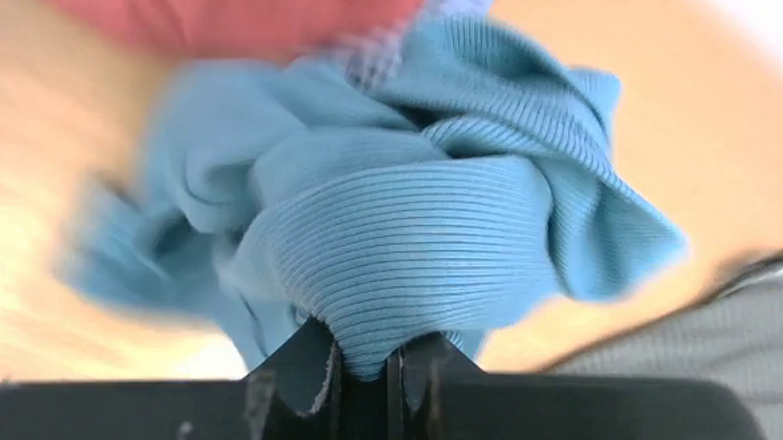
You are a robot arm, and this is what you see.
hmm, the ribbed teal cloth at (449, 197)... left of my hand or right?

The ribbed teal cloth? right.

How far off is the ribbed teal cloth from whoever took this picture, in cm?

Roughly 10.6 cm.

